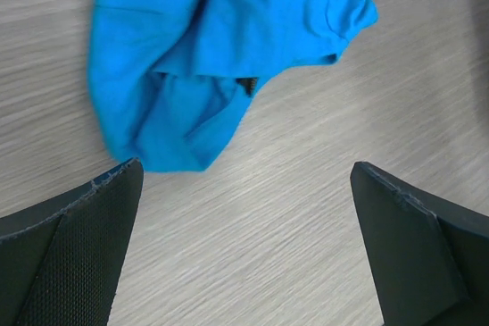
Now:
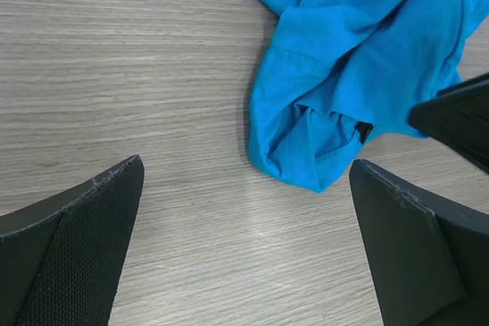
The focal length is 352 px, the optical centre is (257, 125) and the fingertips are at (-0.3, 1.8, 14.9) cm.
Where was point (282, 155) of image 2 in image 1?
[146, 142]
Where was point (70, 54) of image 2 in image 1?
out of view
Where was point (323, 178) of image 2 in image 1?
[205, 152]
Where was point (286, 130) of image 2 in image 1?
[149, 107]
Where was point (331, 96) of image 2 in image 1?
[191, 56]
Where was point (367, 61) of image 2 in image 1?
out of view
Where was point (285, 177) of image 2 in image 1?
[156, 166]
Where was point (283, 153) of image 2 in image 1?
[147, 138]
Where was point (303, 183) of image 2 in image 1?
[179, 167]
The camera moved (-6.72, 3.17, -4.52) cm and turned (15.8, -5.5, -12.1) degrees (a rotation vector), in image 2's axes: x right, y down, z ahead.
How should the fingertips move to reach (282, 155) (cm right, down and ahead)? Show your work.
In image 1: (146, 142)
Lens distortion: small
Corrected for the turn = (146, 142) rotated by (-15.8, 5.5, 12.1) degrees = (167, 220)
Shift in x = 167 - 282 = -115 px
Pixels from centre = 167 - 257 = -90 px
Depth = (focal length * move right - pixels from centre * move ahead) / shift = (352 * (-6.72) - (-90) * (-4.52)) / (-115) = (-2365.44 - 406.8) / (-115) = -2772.24 / (-115) = 24.1 cm
Right of the camera = (x - centre x) * depth / focal length = (282 - 257) * 24.1 / 352 = 1.7 cm
Down from the camera = (y - centre y) * depth / focal length = (155 - 125) * 24.1 / 352 = 2.1 cm
Offset = (right, down, depth) - fingertips = (1.7, 2.1, 24.1) - (-0.3, 1.8, 14.9) = (2.0, 0.3, 9.2) cm
If I closed now, would that point be between the fingertips? no
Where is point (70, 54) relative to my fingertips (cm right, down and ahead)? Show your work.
In image 1: out of view, so can't triangulate
Estimated depth: about 21.3 cm
Right of the camera = (x - centre x) * depth / focal length = (70 - 257) * 21.3 / 352 = -11.3 cm
Down from the camera = (y - centre y) * depth / focal length = (54 - 125) * 21.3 / 352 = -4.3 cm
Offset = (right, down, depth) - fingertips = (-11.3, -4.3, 21.3) - (-0.3, 1.8, 14.9) = (-11.0, -6.1, 6.4) cm
If I closed now, would that point be between the fingertips? no
